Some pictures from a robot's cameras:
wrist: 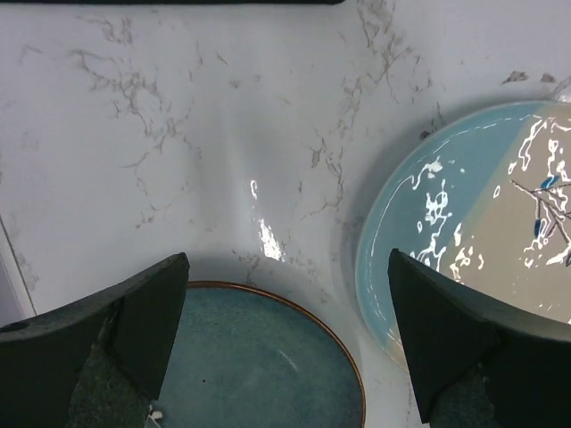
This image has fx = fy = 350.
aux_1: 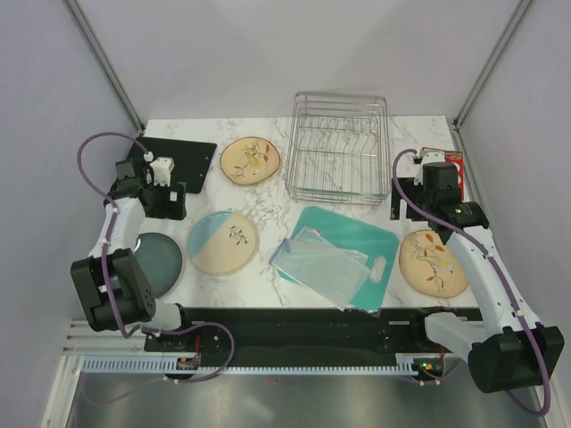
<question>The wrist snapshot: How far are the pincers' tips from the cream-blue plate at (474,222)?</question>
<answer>15.6 cm</answer>
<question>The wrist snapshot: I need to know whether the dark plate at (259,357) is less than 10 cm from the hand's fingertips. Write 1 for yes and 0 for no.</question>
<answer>0</answer>
